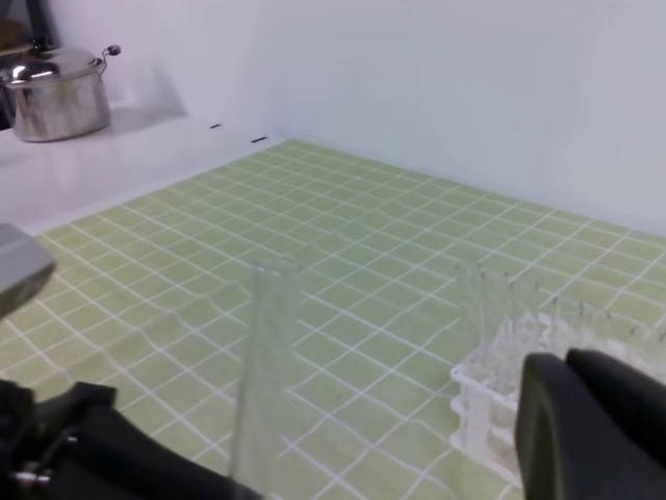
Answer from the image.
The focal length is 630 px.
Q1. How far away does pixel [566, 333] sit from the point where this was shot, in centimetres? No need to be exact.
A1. About 57 centimetres.

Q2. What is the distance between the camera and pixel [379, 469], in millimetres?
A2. About 452 millimetres.

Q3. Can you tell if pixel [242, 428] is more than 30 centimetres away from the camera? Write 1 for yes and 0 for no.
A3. 1

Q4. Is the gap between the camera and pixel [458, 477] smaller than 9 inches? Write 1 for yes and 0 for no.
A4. 0

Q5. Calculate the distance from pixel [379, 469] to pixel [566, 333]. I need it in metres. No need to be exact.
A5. About 0.23 metres.

